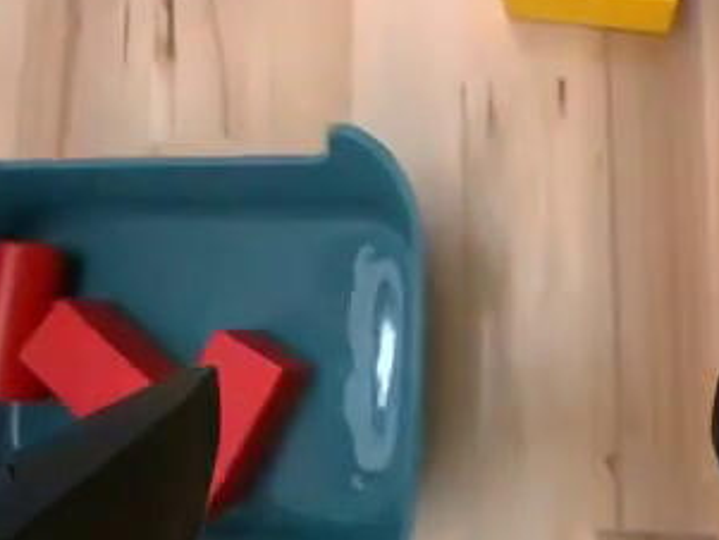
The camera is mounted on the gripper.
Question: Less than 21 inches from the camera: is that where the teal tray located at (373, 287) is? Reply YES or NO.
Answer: YES

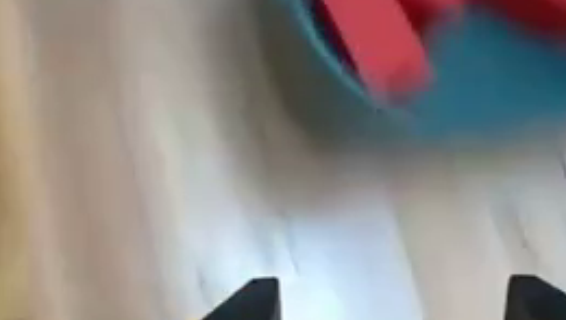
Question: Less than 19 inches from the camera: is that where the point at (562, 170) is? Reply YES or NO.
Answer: YES

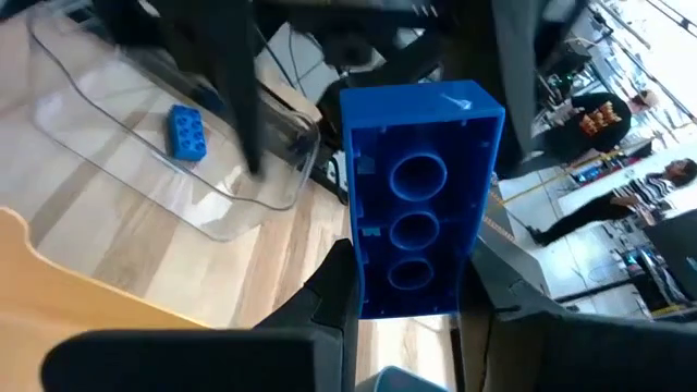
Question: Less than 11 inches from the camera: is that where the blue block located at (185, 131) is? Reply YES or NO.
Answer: NO

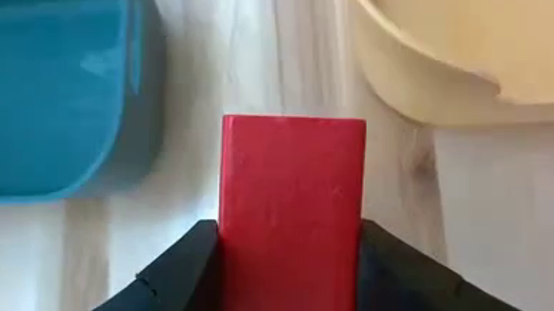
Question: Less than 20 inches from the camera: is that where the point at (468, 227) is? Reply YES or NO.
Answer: YES

